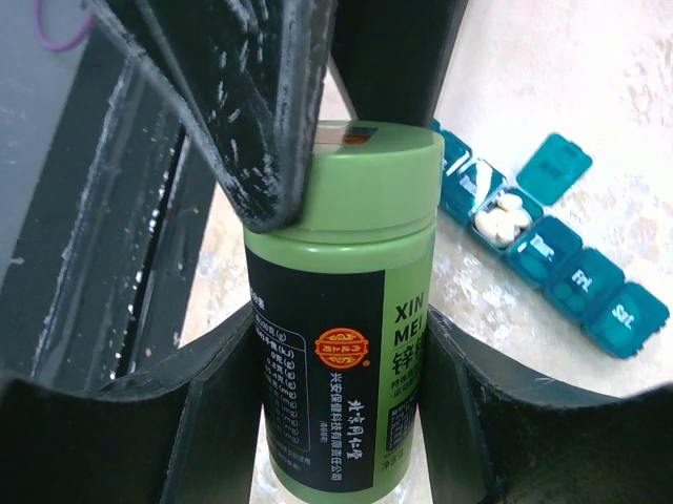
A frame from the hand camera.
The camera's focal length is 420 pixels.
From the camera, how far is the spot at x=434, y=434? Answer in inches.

4.4 in from the camera.

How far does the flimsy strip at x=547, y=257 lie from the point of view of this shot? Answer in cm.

24.2 cm or so.

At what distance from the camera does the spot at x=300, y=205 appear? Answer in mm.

I'd estimate 80 mm.

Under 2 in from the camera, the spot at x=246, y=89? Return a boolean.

false

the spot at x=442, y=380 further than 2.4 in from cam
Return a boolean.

true

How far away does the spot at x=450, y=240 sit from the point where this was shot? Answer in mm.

278 mm.

